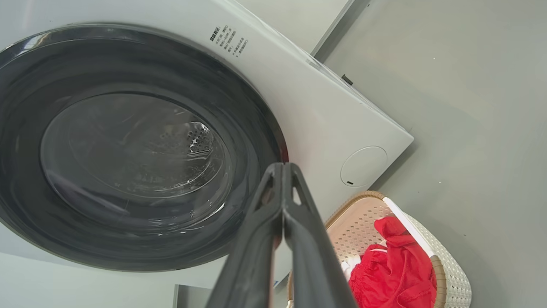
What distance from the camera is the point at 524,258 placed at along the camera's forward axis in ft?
1.10

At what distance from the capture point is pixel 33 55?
34.0 centimetres

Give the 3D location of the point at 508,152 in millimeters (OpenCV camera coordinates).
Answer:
(390, -4, 408)

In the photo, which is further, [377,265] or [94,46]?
[377,265]

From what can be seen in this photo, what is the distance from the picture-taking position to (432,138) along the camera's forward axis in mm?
543

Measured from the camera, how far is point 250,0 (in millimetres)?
902

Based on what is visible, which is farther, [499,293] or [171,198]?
[171,198]

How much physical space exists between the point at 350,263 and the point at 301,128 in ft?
0.98

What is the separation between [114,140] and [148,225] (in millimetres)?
188

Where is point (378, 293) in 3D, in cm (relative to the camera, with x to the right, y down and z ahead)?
(17.9, 23.7, 43.1)

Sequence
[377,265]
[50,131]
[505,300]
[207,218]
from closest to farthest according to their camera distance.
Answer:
[505,300], [50,131], [377,265], [207,218]

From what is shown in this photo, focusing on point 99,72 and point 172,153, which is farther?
point 172,153

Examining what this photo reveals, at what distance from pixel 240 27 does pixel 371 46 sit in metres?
0.64

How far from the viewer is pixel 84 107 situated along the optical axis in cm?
41.1

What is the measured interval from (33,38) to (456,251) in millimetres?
674

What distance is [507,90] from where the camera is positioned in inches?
17.55

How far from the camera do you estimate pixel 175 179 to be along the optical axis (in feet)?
1.80

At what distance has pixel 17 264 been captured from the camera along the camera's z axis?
96.7 cm

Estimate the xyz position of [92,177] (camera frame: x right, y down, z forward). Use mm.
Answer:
(-324, 42, 498)

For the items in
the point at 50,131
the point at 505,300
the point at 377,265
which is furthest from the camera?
the point at 377,265

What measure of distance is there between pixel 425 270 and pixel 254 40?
1.456 ft

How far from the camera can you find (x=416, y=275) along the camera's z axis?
0.41m

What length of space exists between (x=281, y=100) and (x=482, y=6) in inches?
20.60
